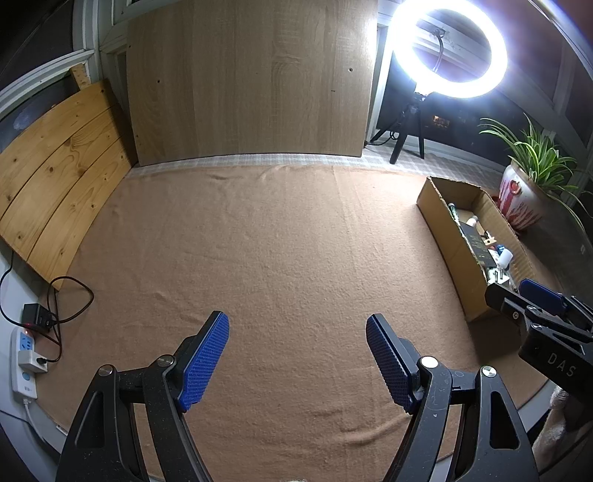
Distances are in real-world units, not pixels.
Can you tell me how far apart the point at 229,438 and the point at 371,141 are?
685mm

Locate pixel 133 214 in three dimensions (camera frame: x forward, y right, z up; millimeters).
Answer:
(342, -306, 73)

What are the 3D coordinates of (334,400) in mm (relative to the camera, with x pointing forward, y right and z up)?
(196, 37, -150)

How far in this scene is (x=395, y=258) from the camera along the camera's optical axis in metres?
0.310

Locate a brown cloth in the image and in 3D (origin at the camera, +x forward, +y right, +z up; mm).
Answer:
(275,244), at (315, -31, 11)

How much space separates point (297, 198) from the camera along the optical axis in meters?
0.377

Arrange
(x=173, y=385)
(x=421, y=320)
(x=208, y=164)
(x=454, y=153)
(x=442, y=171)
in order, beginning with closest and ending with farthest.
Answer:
(x=173, y=385), (x=421, y=320), (x=208, y=164), (x=442, y=171), (x=454, y=153)

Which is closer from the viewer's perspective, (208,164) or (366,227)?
(366,227)

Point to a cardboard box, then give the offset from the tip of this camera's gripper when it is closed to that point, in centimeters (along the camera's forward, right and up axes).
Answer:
(441, 226), offset (18.8, 23.4, 7.8)

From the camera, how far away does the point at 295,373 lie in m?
0.213

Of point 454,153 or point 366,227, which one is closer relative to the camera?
point 366,227

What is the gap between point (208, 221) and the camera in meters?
0.336

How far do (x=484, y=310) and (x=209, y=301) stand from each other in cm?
35.2

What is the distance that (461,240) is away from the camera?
0.866 feet

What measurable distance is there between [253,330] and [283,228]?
157mm

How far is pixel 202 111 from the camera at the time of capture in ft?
1.277

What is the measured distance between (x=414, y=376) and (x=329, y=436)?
176 millimetres

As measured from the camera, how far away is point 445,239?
1.007ft

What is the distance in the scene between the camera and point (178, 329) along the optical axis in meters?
0.232
